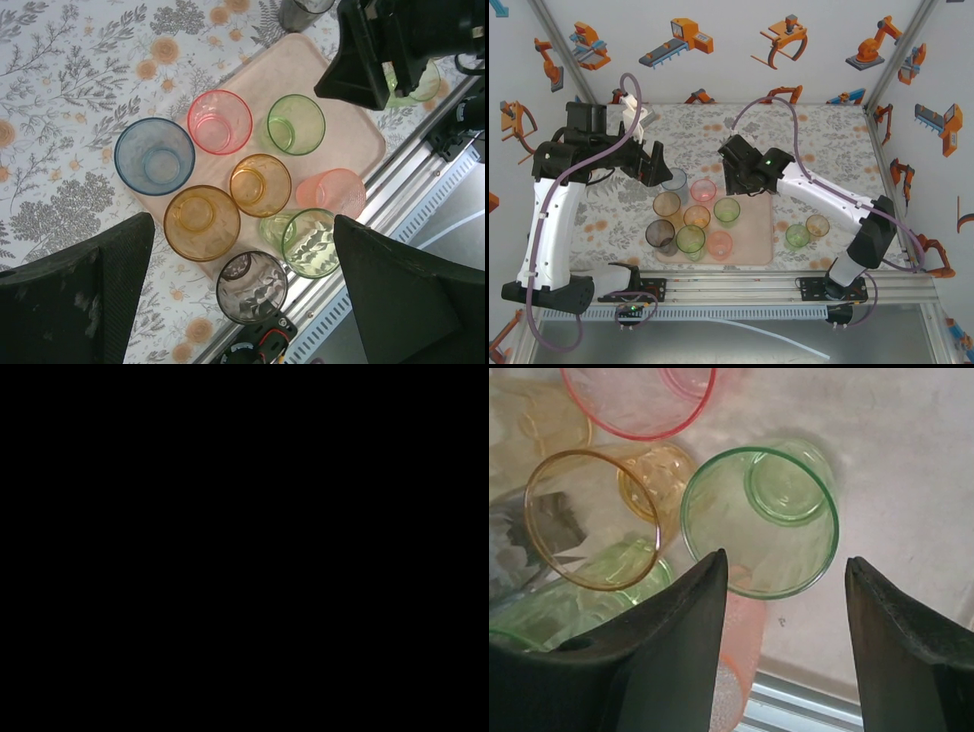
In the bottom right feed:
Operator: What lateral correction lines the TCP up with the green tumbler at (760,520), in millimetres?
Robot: 21 mm left, more or less.
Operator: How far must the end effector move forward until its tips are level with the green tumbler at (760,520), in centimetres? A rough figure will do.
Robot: 12 cm.
